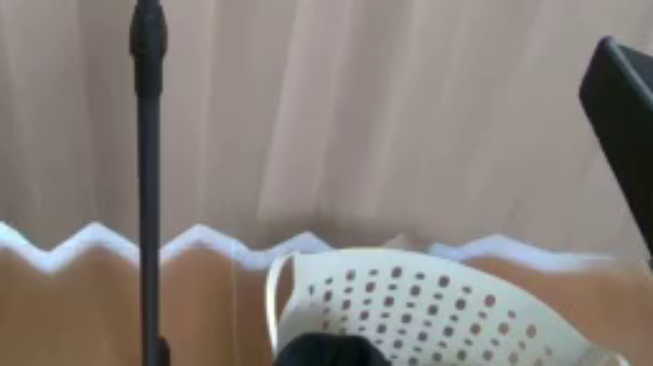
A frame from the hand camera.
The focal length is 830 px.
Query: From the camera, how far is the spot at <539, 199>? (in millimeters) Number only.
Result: 1602
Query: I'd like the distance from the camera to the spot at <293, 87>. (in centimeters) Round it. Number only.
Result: 132
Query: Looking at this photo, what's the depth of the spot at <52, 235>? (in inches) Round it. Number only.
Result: 59
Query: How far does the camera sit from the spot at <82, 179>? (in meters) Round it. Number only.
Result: 1.45
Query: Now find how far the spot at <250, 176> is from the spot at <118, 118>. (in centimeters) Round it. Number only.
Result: 26
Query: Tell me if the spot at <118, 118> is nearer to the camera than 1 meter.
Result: no
